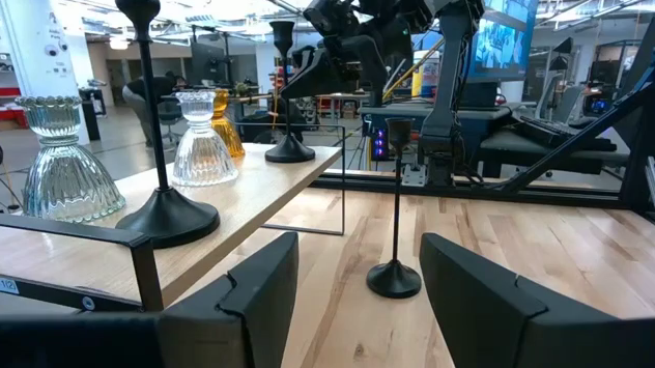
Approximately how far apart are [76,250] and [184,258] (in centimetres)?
5.8

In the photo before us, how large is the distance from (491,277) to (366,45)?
365mm

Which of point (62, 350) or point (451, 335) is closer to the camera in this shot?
point (62, 350)

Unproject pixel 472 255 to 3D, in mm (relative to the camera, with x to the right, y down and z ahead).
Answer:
(37, 19, 86)

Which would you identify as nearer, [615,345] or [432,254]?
[615,345]

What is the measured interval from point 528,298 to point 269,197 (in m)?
0.281

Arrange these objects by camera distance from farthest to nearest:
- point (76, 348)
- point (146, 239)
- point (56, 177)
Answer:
point (56, 177)
point (146, 239)
point (76, 348)

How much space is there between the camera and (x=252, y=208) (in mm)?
300

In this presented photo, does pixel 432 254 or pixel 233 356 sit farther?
pixel 432 254

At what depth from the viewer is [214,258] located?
0.760 ft

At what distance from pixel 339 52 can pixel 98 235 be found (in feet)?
1.090

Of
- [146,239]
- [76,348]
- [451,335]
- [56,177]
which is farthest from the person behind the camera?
[56,177]

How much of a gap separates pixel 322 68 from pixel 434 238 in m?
0.364

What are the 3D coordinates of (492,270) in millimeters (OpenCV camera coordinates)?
(38, 20, 77)

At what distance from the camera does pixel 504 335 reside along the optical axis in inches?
2.48

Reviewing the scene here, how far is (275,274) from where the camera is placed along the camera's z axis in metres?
0.078

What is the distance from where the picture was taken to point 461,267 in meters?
0.079

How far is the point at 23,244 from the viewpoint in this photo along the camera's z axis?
0.625ft

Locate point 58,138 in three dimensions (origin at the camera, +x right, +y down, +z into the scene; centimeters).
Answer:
(-21.4, -3.6, 26.7)

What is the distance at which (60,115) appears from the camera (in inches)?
10.12

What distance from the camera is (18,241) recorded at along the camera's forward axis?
191 mm

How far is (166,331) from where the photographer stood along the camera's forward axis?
0.120 feet

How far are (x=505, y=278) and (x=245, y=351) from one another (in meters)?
0.056
